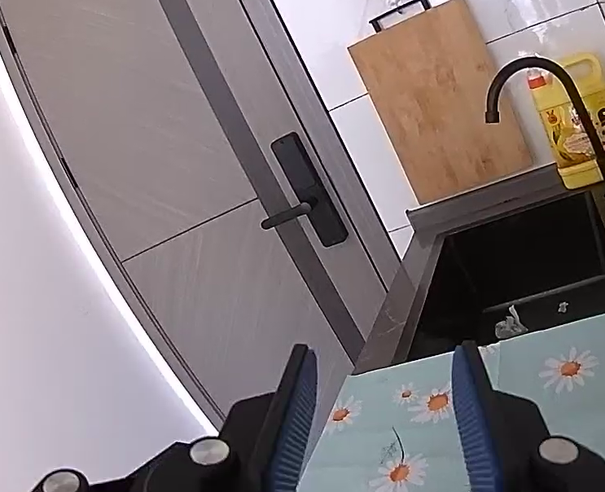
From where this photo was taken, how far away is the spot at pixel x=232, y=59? ~109 cm
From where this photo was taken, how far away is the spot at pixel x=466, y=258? ~97 cm
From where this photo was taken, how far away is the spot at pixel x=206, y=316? ~149 cm
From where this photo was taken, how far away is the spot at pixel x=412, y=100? ~94 cm
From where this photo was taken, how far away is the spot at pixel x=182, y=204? ~134 cm
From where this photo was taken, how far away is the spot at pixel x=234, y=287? ~140 cm
